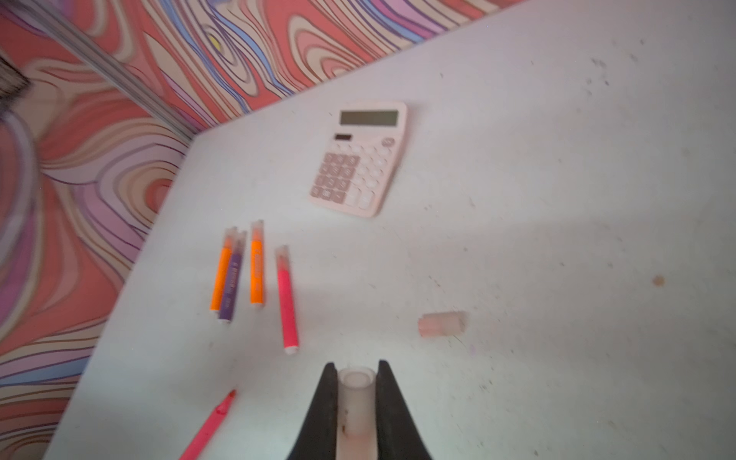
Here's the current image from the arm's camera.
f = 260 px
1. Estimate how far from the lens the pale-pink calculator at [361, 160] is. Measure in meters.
It's roughly 0.343 meters from the lens.
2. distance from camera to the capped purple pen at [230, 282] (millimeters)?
Around 380 millimeters.
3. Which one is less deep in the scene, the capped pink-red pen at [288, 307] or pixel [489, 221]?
Pixel [489, 221] is the nearer one.
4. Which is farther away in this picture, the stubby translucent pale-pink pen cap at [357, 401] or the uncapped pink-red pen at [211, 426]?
The uncapped pink-red pen is farther.
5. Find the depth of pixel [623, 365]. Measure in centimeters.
That's 17.8 centimeters.
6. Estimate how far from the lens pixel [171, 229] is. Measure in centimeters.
Depth: 54.8 centimeters.
